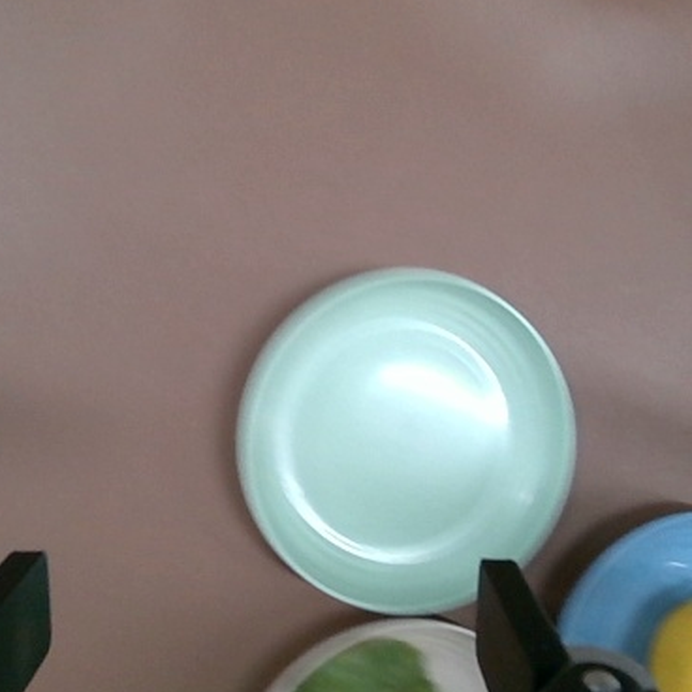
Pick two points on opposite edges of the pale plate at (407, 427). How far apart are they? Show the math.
Real span: about 19.8 cm
Edge pixels: (267, 537), (542, 342)
Span in pixels = sqrt((542 - 267)^2 + (537 - 342)^2) = 337 px
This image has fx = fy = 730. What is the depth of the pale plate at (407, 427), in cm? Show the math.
Depth = focal length * real span / span in pixels = 730 * 19.8 / 337 = 42.9 cm
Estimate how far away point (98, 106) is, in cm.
41.7
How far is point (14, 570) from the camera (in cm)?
13.8
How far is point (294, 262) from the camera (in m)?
0.43
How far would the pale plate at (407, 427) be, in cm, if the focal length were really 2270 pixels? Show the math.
Depth = focal length * real span / span in pixels = 2270 * 19.8 / 337 = 133.4 cm
